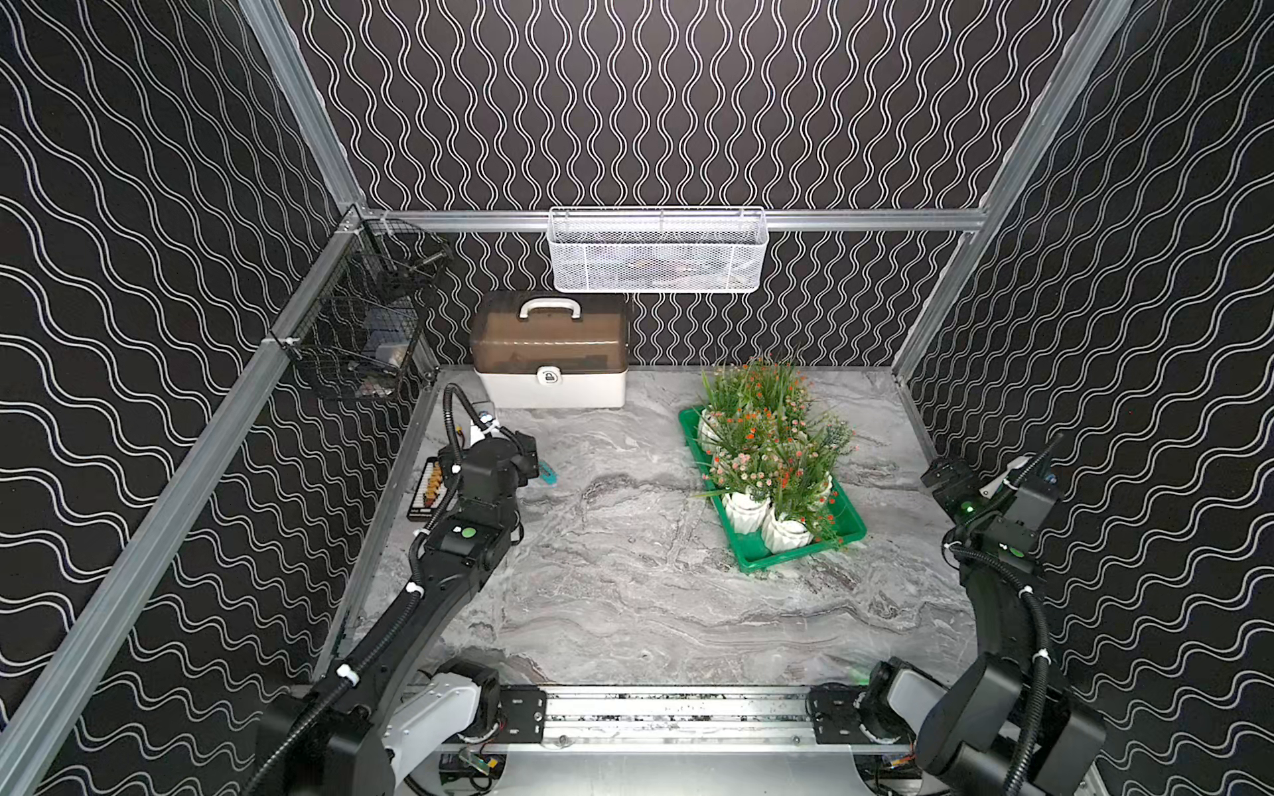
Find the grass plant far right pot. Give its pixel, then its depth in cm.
(798, 511), 88.2 cm
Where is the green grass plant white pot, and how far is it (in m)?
(728, 396), 1.005 m
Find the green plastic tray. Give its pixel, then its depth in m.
(844, 517), 0.904 m
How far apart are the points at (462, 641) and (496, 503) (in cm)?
37.9
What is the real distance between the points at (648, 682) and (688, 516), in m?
0.31
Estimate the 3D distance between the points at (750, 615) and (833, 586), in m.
0.16
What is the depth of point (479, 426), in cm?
65.6
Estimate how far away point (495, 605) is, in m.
0.87
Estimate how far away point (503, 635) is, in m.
0.84
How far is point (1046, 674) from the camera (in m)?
0.43
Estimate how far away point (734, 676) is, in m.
0.80
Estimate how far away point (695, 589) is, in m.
0.89
